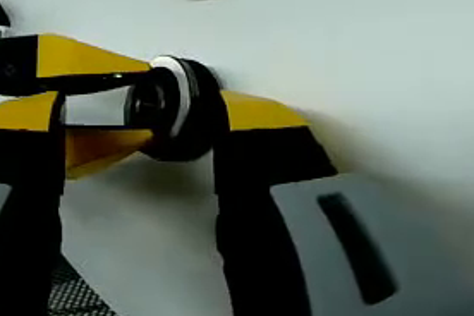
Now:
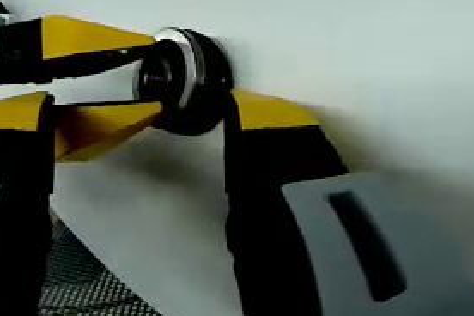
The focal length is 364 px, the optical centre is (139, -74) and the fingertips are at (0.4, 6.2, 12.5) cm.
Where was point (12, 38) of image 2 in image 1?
[7, 53]
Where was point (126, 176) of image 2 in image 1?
[118, 192]
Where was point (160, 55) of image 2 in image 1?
[155, 82]
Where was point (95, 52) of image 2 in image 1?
[89, 74]
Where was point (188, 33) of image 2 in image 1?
[184, 62]
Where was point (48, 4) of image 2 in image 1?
[47, 14]
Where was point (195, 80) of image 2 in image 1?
[188, 110]
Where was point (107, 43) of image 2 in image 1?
[102, 67]
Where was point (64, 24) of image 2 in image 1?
[60, 43]
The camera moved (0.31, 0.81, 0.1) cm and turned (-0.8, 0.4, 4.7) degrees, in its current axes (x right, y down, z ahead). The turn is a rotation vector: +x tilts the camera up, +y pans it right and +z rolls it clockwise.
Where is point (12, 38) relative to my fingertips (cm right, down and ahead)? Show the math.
Same point in image 1: (7, 53)
Lens distortion: too large to triangulate
Estimated depth ≈ 14.6 cm
Right of the camera ≈ -5.5 cm
Down from the camera ≈ 4.9 cm
Offset = (right, down, depth) - fingertips = (-5.5, 4.9, 14.6) - (0.4, 6.2, 12.5) = (-5.9, -1.3, 2.1) cm
Between the fingers? no
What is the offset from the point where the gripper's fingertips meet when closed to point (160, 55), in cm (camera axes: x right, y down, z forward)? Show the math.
Same point in image 1: (155, 82)
Lens distortion: too large to triangulate
Estimated depth ≈ 13.6 cm
Right of the camera ≈ 0.8 cm
Down from the camera ≈ 5.1 cm
Offset = (right, down, depth) - fingertips = (0.8, 5.1, 13.6) - (0.4, 6.2, 12.5) = (0.4, -1.1, 1.1) cm
Between the fingers? maybe
